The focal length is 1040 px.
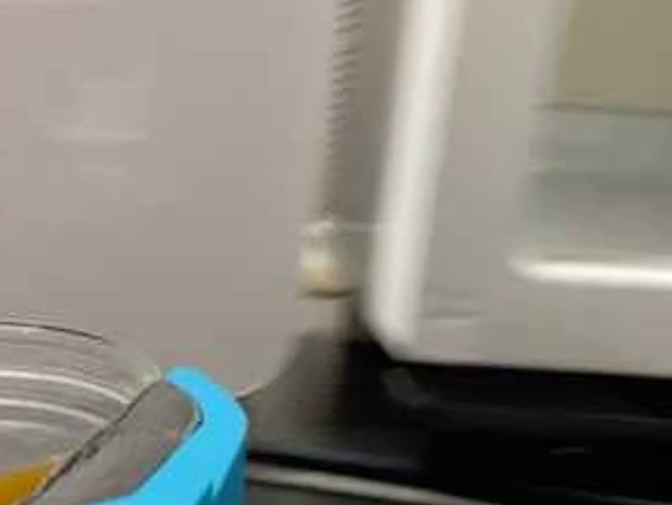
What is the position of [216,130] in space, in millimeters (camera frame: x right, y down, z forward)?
(-39, -40, 344)

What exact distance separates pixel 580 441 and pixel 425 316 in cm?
7.1

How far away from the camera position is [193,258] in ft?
1.161

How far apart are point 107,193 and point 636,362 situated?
0.594ft

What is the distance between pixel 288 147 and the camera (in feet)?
1.150

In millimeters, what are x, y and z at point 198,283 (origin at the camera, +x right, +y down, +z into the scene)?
(-47, 11, 356)

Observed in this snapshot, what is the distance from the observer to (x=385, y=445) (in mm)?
357

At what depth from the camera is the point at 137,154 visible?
0.341 metres

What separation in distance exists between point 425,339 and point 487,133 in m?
0.067

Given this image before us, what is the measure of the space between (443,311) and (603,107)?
0.280m

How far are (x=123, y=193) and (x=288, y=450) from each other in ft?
0.334

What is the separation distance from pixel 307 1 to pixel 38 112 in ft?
0.307

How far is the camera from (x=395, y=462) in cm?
34.6

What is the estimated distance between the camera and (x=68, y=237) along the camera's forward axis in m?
0.345

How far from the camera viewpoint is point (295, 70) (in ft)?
1.128

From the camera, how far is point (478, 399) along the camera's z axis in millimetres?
353

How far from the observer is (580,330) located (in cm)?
34.7

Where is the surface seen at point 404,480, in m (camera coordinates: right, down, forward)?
(0.022, 0.074, 0.341)
